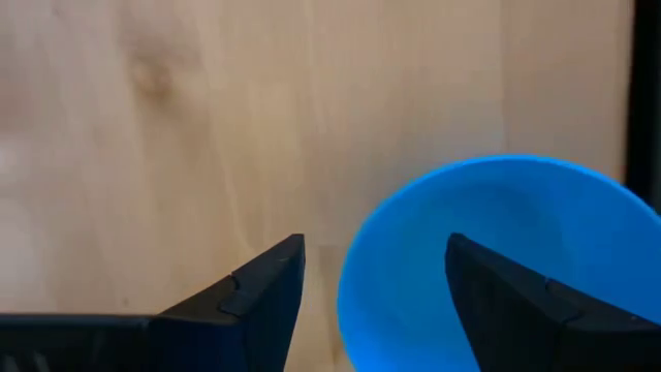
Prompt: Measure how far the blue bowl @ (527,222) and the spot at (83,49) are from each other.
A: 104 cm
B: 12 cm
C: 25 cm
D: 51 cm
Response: C

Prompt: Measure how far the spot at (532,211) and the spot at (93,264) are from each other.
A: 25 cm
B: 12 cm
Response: A

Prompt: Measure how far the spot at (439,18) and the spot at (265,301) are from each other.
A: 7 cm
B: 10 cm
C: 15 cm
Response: C

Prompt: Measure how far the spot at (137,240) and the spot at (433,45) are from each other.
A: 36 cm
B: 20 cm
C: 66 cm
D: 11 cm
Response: B

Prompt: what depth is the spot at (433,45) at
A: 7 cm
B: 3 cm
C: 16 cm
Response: C

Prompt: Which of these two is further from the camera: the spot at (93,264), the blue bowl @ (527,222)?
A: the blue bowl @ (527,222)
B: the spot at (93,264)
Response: B

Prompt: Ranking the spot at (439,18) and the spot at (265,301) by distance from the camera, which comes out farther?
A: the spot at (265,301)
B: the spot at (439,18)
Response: B

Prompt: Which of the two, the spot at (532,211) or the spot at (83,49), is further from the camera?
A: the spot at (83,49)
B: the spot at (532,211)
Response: A

